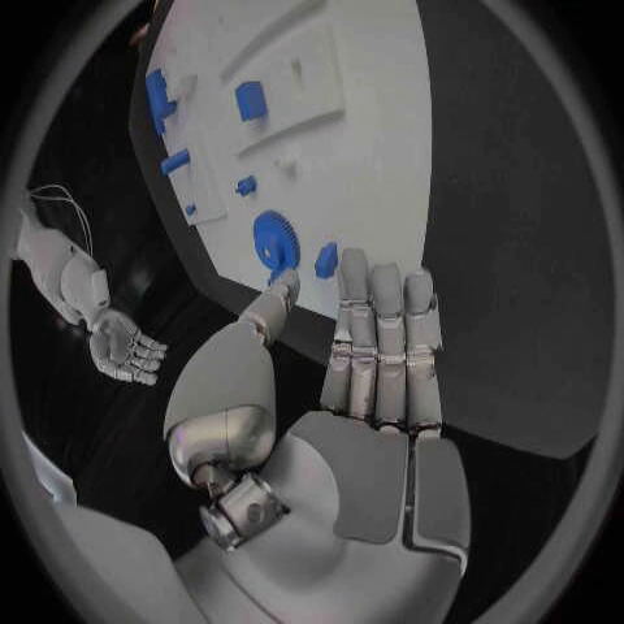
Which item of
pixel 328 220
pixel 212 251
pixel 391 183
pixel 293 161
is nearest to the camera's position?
pixel 391 183

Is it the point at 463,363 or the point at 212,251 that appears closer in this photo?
the point at 463,363

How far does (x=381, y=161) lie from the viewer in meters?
0.089

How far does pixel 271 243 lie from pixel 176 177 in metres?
0.231

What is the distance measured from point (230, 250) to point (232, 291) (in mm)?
137

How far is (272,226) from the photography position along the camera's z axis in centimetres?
15.8

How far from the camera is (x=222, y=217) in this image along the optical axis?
0.712 feet

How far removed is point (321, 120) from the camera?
0.090 m

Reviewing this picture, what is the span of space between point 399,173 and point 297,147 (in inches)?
3.01

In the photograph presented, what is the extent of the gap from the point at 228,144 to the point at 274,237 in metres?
0.096

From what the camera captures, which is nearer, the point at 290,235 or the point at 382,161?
the point at 382,161

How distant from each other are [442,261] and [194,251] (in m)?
0.515

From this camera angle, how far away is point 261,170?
0.140m

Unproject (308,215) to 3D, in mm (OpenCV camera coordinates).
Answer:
(-5, -67, 143)

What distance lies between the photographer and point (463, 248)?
3.63 inches

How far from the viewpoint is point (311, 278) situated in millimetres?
187

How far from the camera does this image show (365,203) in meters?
0.111

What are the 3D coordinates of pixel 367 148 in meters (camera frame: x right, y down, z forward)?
(0.033, -0.082, 0.089)

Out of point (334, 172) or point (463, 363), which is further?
point (463, 363)

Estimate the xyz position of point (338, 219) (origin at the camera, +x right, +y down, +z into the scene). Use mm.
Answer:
(19, -59, 130)

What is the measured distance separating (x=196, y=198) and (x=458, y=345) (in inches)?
14.06

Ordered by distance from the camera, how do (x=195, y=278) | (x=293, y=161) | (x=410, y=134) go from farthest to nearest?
1. (x=195, y=278)
2. (x=293, y=161)
3. (x=410, y=134)

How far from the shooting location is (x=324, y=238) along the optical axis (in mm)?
149
